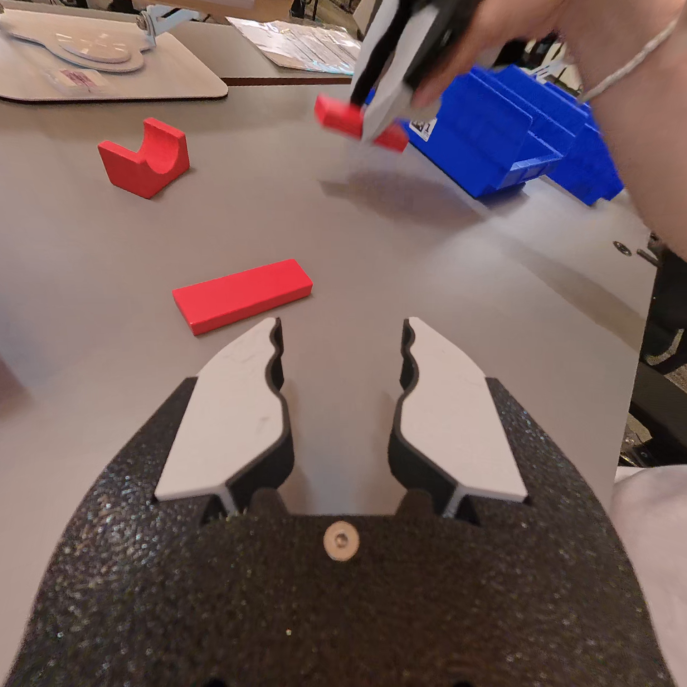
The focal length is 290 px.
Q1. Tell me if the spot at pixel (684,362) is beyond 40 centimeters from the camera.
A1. yes

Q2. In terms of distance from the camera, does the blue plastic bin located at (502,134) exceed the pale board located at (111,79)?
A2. yes

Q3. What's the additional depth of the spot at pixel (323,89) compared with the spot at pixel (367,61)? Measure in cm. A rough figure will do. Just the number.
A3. 20

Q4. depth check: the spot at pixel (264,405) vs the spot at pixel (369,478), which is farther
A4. spot at pixel (369,478)

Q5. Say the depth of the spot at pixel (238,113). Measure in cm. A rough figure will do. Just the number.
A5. 34

